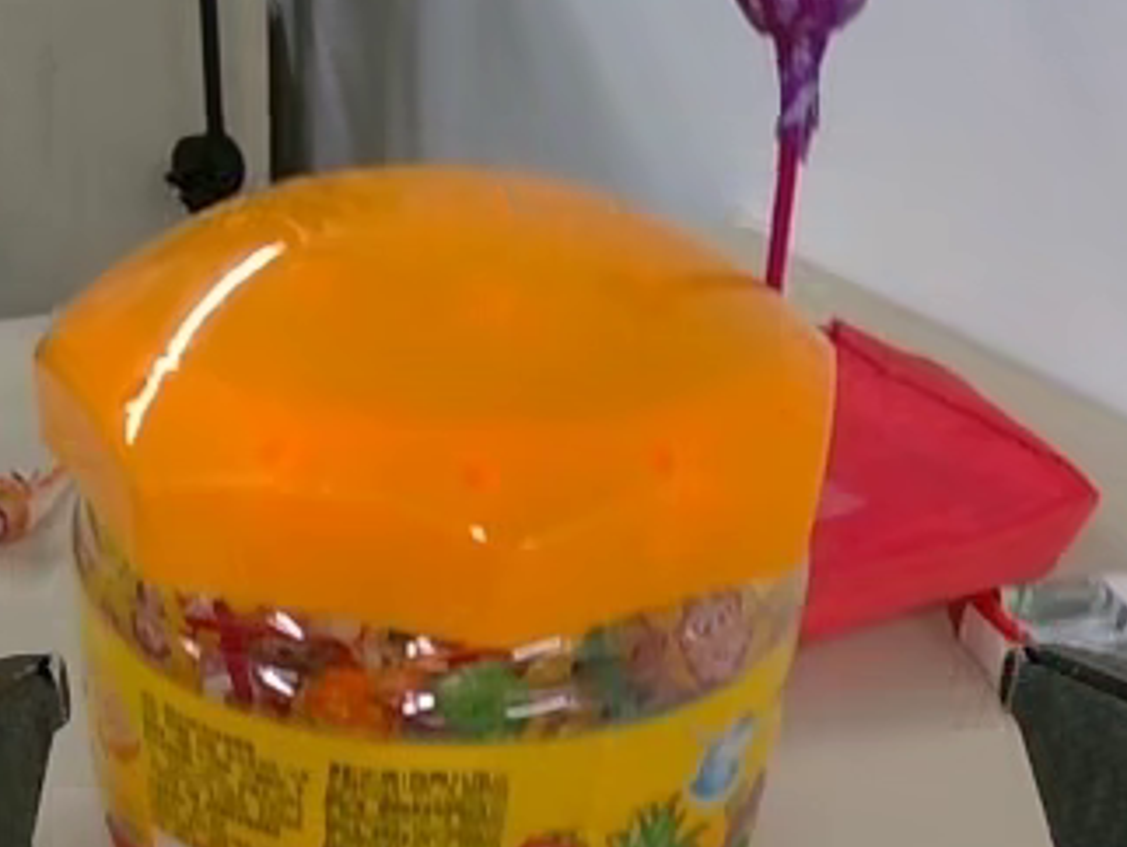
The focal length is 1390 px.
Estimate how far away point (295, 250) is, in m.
0.233
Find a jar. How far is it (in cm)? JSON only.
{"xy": [432, 694], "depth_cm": 21.8}
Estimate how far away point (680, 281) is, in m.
0.239
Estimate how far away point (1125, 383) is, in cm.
72.3
